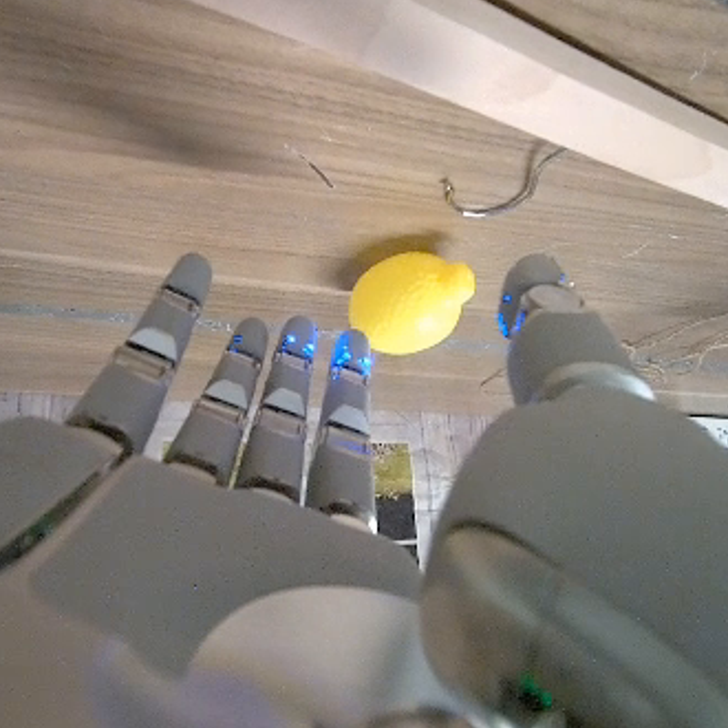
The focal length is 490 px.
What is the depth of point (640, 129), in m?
0.20
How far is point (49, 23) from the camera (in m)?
0.17
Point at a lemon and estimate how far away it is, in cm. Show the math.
Pixel: (415, 290)
Edges: (351, 303), (462, 303)
Span in the image = 462 - 351 = 111 px
Actual span ≈ 6.7 cm
Depth = focal length * actual span / span in the image = 490 * 6.7 / 111 = 29.6 cm
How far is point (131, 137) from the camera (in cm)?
21.9
